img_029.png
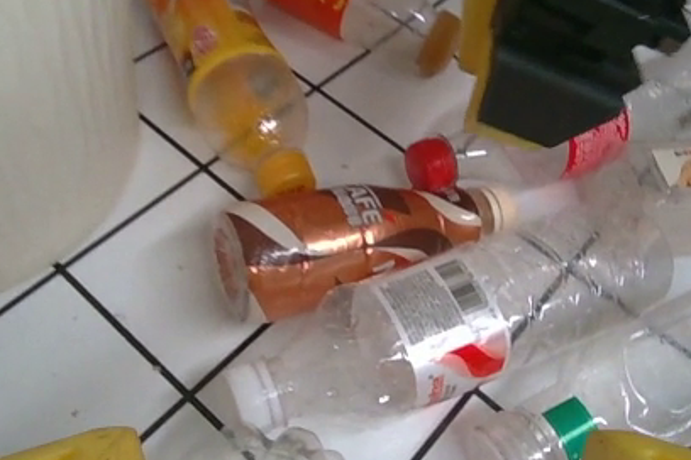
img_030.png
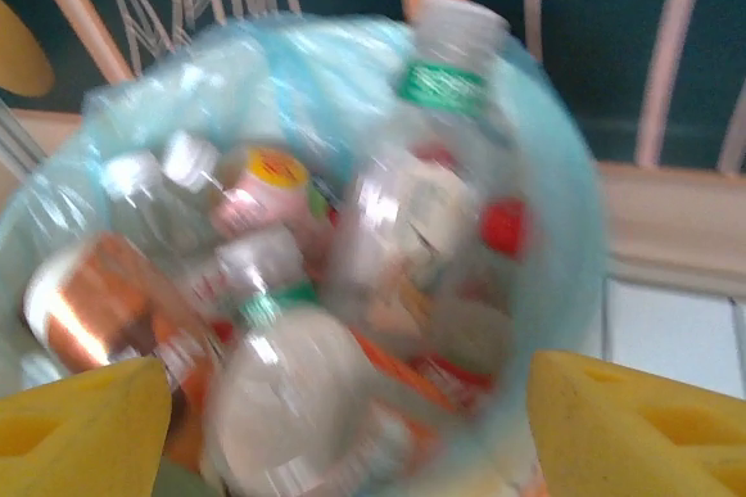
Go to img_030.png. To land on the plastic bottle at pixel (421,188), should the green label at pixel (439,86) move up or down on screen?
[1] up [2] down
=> 2
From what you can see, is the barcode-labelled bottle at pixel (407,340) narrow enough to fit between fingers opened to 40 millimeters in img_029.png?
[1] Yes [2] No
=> 2
